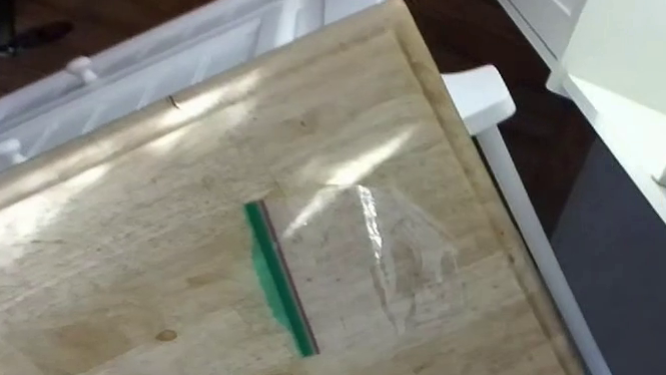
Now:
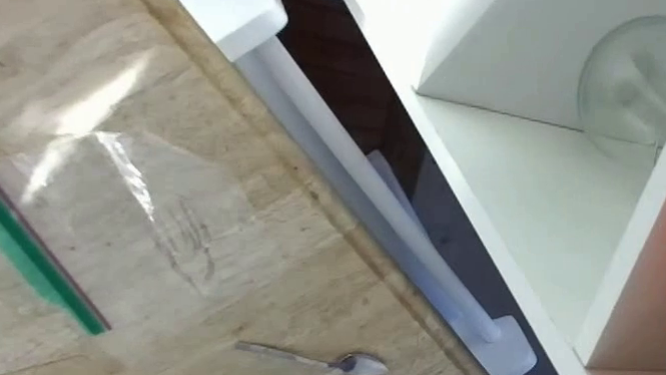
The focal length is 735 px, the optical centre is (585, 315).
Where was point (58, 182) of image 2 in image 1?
[315, 223]
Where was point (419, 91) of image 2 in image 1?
[660, 182]
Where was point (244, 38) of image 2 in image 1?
[475, 122]
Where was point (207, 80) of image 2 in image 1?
[452, 152]
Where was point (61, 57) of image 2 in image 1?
[347, 123]
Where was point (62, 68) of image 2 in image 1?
[346, 132]
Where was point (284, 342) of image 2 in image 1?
out of view
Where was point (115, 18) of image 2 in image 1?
[397, 96]
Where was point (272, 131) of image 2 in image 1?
[491, 200]
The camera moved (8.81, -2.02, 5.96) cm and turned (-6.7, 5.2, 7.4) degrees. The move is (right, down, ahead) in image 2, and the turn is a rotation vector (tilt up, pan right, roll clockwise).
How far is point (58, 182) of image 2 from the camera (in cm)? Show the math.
Match in image 1: (315, 223)
Lens distortion: small
With the camera's turn undone = (315, 223) rotated by (6.7, -5.2, -7.4) degrees = (214, 171)
Shift in x = 214 − 58 = 156 px
Pixels from centre = 214 − 585 = -371 px
Depth = (focal length × move right − pixels from centre × move ahead) / shift = (735 × 8.81 − (-371) × 5.96) / 156 = (6475.35 − (-2211.16)) / 156 = 8686.51 / 156 = 55.7 cm
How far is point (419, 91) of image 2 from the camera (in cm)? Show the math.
Match in image 1: (660, 182)
Lens distortion: small
With the camera's turn undone = (660, 182) rotated by (6.7, -5.2, -7.4) degrees = (571, 87)
Shift in x = 571 − 419 = 152 px
Pixels from centre = 571 − 585 = -14 px
Depth = (focal length × move right − pixels from centre × move ahead) / shift = (735 × 8.81 − (-14) × 5.96) / 152 = (6475.35 − (-83.44)) / 152 = 6558.79 / 152 = 43.1 cm
